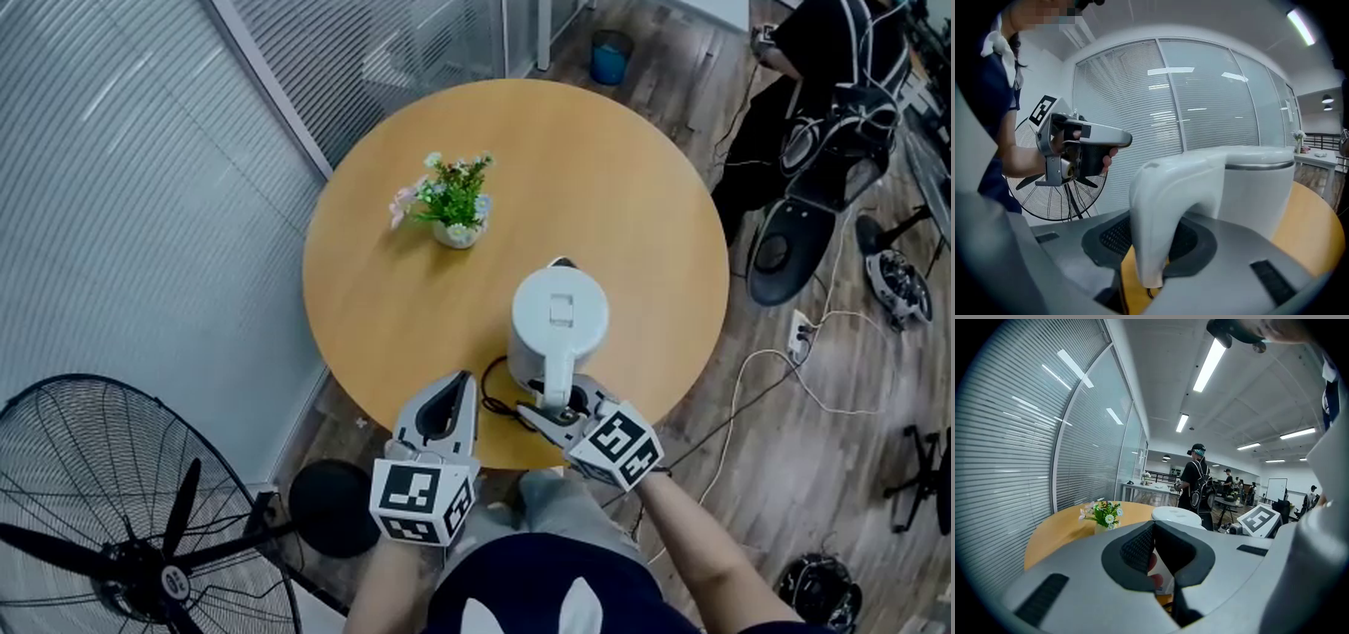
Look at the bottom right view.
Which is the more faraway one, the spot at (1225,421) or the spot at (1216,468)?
spot at (1216,468)
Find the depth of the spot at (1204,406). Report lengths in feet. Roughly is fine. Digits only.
8
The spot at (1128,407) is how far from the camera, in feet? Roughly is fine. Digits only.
4
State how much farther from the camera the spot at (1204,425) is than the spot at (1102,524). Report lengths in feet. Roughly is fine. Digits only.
10
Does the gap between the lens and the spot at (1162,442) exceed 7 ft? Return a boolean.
True
